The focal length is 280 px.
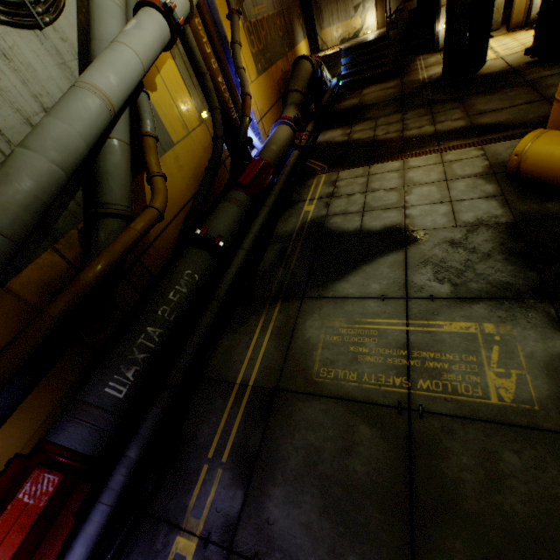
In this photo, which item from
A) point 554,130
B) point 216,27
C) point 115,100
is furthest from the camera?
point 216,27

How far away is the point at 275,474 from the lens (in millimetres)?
2840

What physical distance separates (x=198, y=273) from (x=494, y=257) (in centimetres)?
446

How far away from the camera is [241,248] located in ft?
17.9

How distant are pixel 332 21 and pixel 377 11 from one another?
7.04 feet

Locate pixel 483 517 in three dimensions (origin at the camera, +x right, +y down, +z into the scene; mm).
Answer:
(1591, 1858, 2189)

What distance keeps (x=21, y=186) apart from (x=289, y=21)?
14.7 metres

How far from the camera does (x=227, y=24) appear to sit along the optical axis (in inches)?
315

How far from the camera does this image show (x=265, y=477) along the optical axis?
285 cm

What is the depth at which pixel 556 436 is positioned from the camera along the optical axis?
2.39 meters

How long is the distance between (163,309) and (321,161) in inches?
238

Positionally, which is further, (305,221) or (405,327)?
(305,221)

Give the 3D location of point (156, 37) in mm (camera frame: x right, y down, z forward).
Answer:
(-1815, -3560, 4105)

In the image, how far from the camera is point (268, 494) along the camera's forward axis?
274cm

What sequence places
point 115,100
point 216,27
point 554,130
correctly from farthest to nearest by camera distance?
point 216,27
point 554,130
point 115,100

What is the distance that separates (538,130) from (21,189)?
670cm

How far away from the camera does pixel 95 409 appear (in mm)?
3262

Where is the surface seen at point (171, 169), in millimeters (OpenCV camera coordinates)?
(-2299, -2355, 5957)

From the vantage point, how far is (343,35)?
1448cm

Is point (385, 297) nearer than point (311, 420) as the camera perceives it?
No

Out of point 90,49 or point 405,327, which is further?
point 90,49

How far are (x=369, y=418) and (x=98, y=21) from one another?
6.27m

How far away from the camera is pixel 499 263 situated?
375 cm
